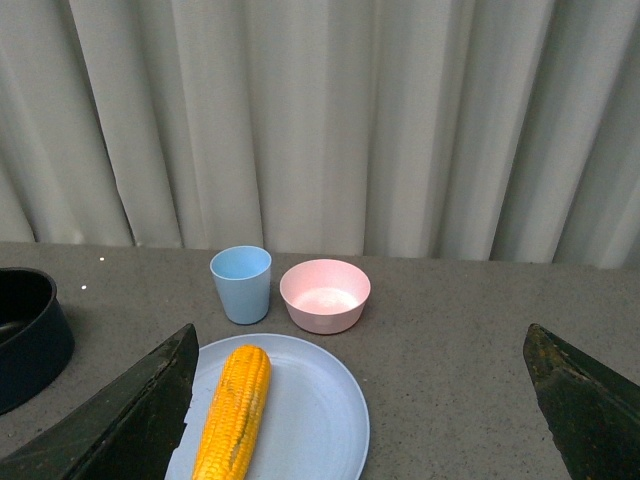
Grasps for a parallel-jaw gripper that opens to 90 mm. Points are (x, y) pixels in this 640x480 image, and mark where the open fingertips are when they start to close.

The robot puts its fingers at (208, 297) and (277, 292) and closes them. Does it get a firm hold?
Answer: Yes

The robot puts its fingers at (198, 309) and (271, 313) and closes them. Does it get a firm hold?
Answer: No

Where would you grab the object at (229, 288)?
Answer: [[210, 299], [280, 288]]

